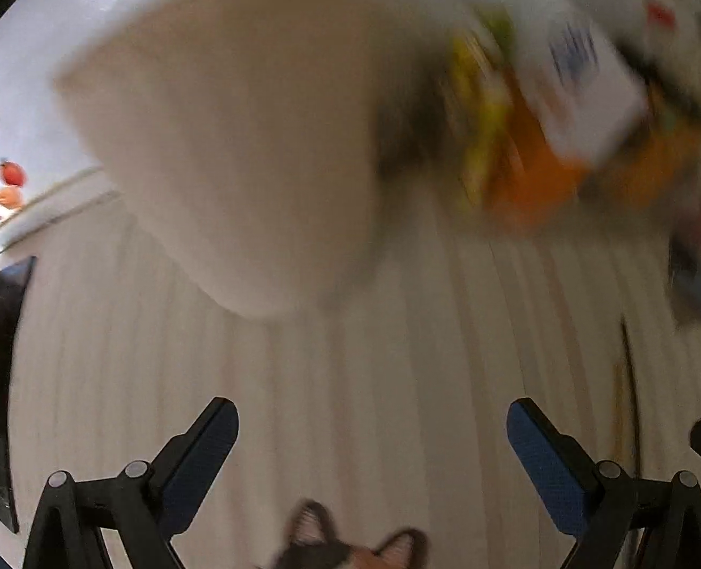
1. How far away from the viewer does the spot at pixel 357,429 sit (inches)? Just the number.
7.7
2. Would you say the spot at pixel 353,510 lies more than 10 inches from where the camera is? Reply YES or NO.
NO
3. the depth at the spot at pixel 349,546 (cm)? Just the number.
16.1
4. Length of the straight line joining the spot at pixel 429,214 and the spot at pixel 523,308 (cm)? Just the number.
10.4
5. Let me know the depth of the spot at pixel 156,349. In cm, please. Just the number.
22.7
